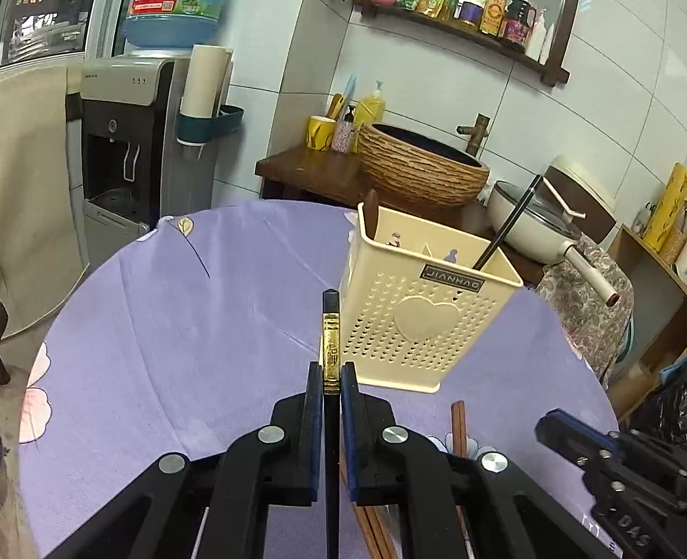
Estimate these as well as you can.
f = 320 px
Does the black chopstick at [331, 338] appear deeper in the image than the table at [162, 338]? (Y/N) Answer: N
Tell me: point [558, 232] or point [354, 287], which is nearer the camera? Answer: point [354, 287]
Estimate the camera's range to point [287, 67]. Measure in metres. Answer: 0.695
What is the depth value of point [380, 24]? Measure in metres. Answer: 0.871
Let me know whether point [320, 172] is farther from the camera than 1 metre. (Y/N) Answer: N
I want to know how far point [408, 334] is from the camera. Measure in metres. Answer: 0.268
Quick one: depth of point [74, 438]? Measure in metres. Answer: 0.166
